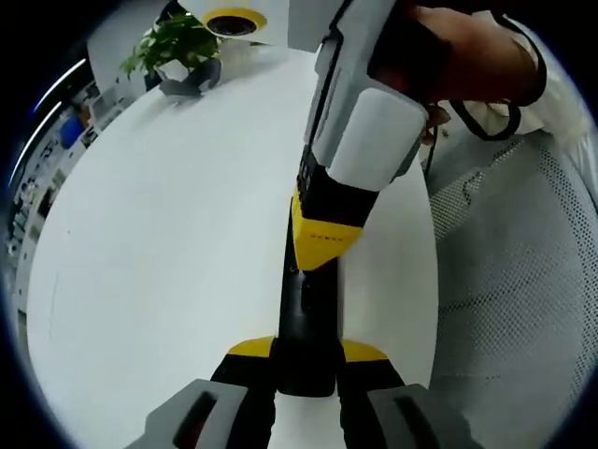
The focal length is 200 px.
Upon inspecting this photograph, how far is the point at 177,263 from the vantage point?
0.146 metres

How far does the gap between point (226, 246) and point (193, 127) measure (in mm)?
246

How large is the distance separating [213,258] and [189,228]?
0.045 meters

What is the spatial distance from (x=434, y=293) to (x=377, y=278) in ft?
0.178

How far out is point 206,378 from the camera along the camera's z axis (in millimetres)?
106

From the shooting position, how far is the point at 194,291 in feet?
0.447

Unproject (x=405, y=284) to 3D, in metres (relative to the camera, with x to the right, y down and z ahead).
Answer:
(0.076, 0.034, 0.139)

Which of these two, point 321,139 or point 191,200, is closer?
point 321,139

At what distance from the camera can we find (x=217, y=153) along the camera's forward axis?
0.209 metres

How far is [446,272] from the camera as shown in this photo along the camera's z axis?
0.619ft

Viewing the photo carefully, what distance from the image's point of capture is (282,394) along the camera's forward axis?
10.4 cm

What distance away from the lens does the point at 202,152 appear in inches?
8.37

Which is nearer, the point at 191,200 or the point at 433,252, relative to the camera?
the point at 433,252

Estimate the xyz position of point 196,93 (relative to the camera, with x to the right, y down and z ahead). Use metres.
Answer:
(-0.260, -0.343, 0.307)

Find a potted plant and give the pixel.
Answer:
(176, 46)

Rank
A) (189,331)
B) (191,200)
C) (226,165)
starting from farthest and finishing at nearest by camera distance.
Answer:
(226,165)
(191,200)
(189,331)

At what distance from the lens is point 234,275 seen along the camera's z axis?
0.470 ft

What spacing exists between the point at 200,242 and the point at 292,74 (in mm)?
465
